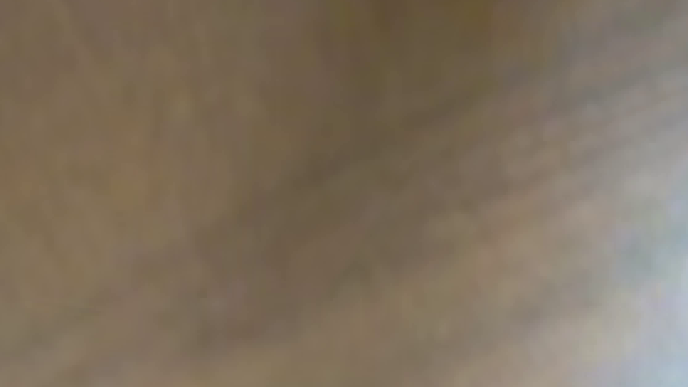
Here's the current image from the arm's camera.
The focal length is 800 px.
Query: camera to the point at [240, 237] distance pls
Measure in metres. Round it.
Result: 0.32
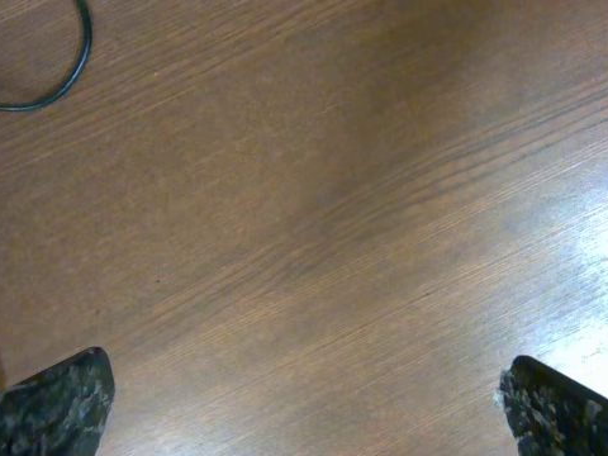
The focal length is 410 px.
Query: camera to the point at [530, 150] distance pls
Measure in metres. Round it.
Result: 0.33
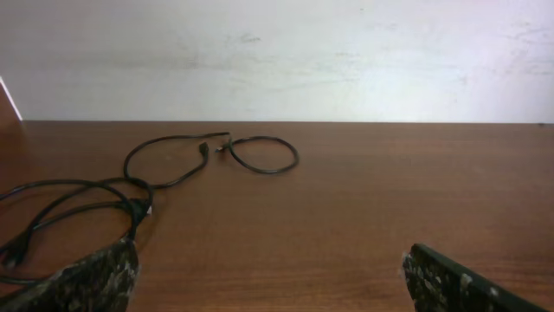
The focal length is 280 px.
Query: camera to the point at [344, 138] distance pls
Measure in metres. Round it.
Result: 0.56
